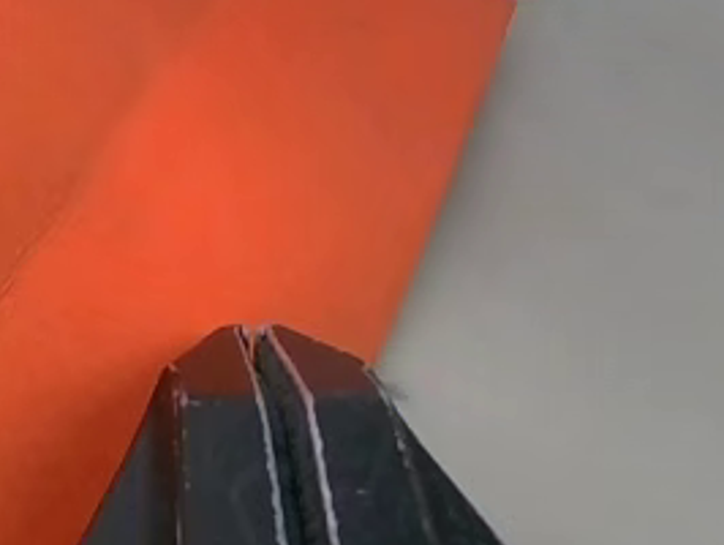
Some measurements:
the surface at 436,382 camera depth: 4.8 inches
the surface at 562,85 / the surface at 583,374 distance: 2.3 inches
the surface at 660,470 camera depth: 5.3 inches
